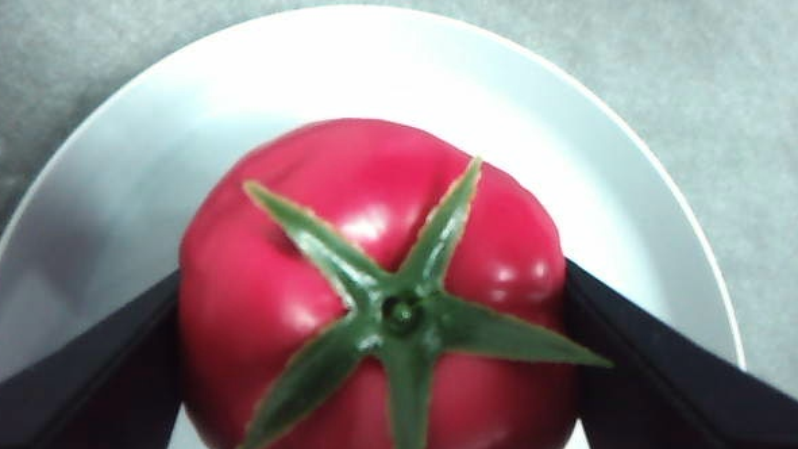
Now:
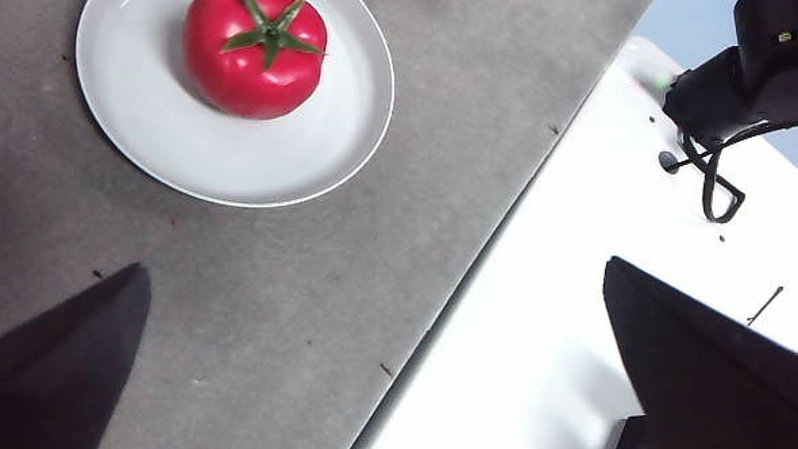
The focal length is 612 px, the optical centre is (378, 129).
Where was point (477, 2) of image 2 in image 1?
[778, 21]
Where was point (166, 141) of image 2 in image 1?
out of view
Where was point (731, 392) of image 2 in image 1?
on the gripper
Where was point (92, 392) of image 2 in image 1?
on the gripper
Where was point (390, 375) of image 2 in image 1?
out of view
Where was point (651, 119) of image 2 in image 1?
out of view
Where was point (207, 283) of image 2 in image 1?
out of view
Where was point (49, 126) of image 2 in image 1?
out of view
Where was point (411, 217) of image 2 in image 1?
out of view
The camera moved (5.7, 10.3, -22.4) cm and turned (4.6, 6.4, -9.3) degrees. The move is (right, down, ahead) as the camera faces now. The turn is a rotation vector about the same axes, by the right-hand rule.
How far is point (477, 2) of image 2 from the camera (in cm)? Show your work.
Match in image 1: (778, 21)
Lens distortion: small
With the camera's turn undone = (778, 21) rotated by (-4.6, -6.4, 9.3) degrees = (692, 132)
Parallax in x = 692 - 477 = 215 px
Pixels from centre = 692 - 378 = 314 px
Depth = (focal length × move right - pixels from centre × move ahead) / parallax = (612 × 5.7 - 314 × (-22.4)) / 215 = (3488.4 - (-7033.6)) / 215 = 10522 / 215 = 48.9 cm
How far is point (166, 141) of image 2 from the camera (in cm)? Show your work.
Match in image 1: out of view, so can't triangulate
Depth by eye ≈ 34.2 cm
